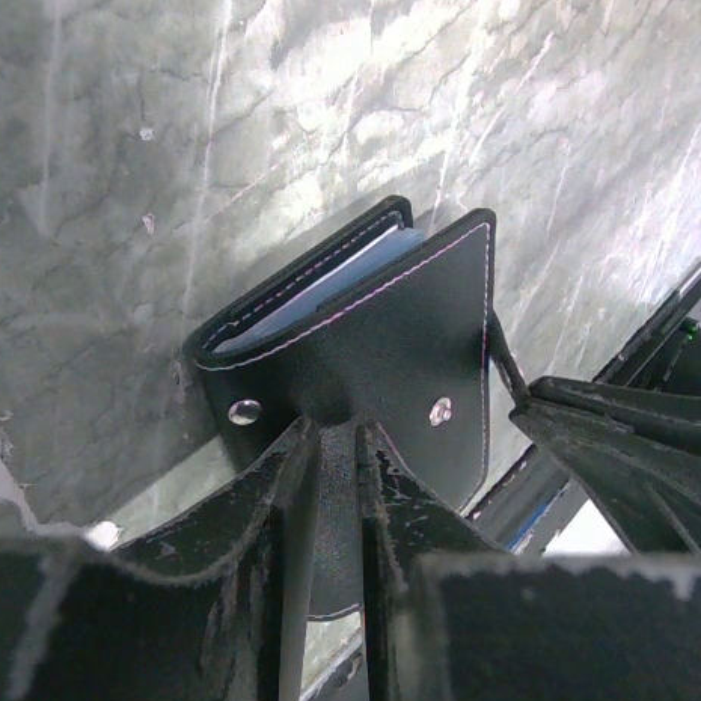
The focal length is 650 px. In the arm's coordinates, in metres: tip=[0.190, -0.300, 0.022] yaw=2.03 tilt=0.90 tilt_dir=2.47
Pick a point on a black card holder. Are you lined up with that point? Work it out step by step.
Black card holder: pixel (379, 359)
Where the gripper would land if lowered vertically: (327, 424)
Error right in the picture ≈ 0.016 m
Error up in the picture ≈ 0.011 m
Picture right, in the arm's axes = (cos(yaw), sin(yaw)) = (cos(2.03), sin(2.03)) = (-0.443, 0.896)
Picture up, in the arm's axes = (-sin(yaw), cos(yaw)) = (-0.896, -0.443)
Move = error right × picture right + error up × picture up = 0.016 × (-0.443, 0.896) + 0.011 × (-0.896, -0.443) = (-0.017, 0.009) m
Target = tip + move = (0.190, -0.300) + (-0.017, 0.009) = (0.173, -0.291) m
Distance to move = √((-0.017)² + 0.009²) = 0.019 m
Lined up (within 0.02 m)? 0.019 < 0.02, so yes
